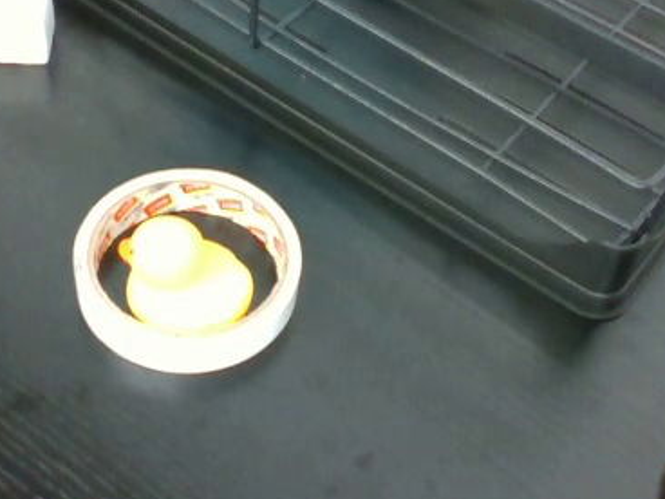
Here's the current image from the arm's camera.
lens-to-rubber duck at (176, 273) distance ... 42.7 cm
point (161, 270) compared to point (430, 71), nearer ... point (161, 270)
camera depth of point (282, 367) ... 44.7 cm
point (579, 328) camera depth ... 48.0 cm
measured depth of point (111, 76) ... 53.9 cm
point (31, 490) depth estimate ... 40.0 cm
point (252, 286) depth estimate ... 45.3 cm
